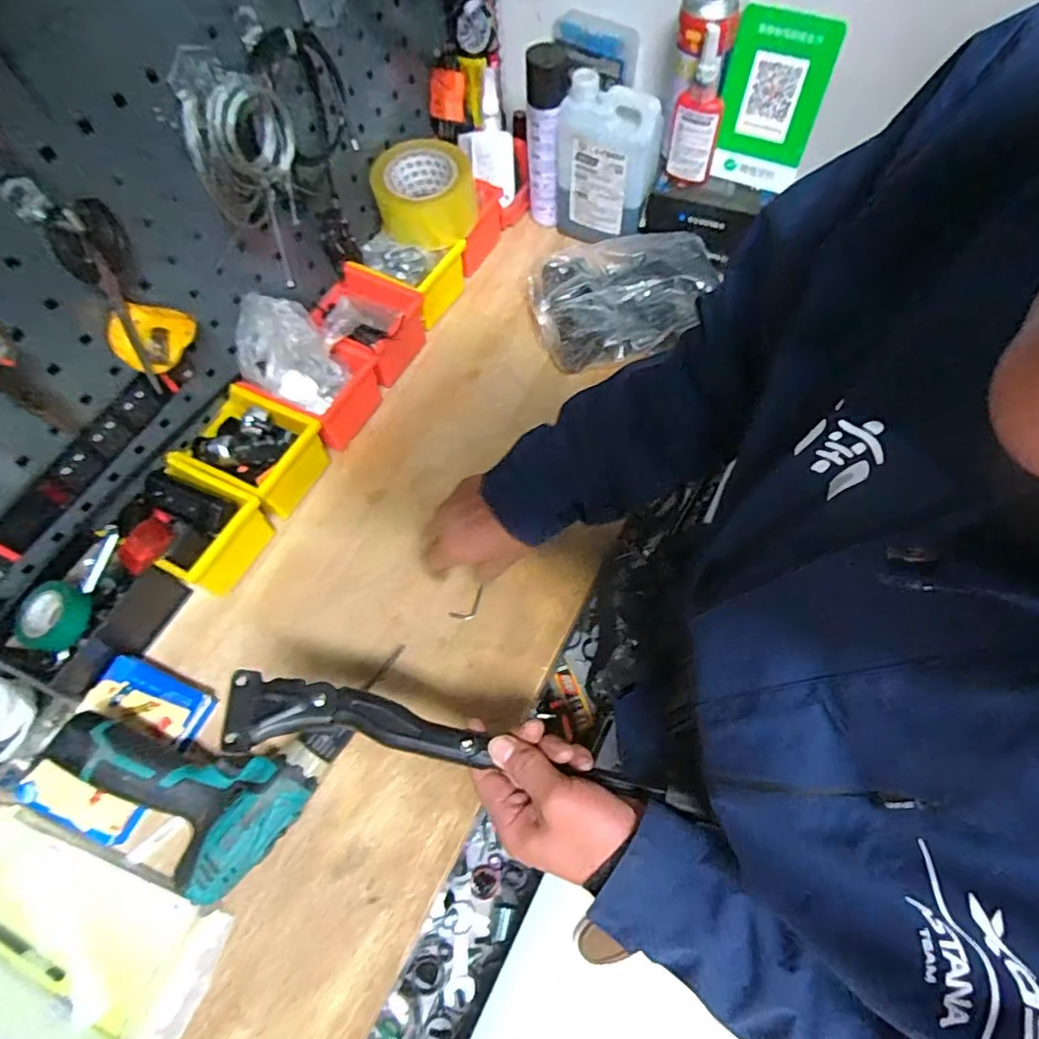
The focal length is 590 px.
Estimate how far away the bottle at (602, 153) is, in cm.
76.8
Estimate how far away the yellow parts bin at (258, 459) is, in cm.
65.7
